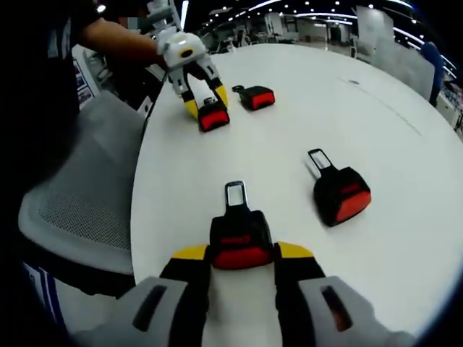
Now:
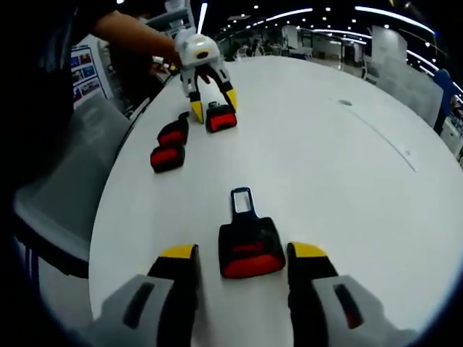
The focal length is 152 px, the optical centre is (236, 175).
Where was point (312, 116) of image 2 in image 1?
[331, 93]
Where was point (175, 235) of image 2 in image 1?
[259, 205]
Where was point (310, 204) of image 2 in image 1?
[359, 158]
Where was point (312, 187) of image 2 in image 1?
[356, 146]
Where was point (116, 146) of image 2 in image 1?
[134, 141]
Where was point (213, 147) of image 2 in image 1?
[259, 122]
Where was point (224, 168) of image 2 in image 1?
[281, 138]
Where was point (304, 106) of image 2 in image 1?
[321, 86]
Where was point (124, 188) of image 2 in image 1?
[164, 176]
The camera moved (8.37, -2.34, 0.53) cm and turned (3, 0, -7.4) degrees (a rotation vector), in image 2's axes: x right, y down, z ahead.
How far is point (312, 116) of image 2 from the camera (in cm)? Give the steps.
Match in image 1: (331, 93)
Lens distortion: too large to triangulate
Depth by eye: about 26.0 cm
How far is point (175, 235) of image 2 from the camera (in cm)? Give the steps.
Match in image 1: (259, 205)
Lens distortion: too large to triangulate
Depth by eye: about 14.3 cm
